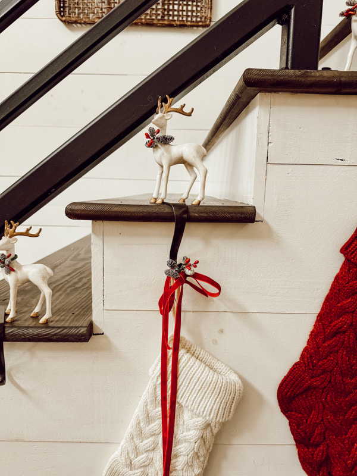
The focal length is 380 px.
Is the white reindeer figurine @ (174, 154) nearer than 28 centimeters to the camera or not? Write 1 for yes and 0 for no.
0
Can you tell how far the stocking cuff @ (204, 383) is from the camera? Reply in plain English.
The stocking cuff @ (204, 383) is at a depth of 57.7 centimeters.
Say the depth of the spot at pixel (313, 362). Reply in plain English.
Judging by eye, the spot at pixel (313, 362) is 58.5 centimeters from the camera.
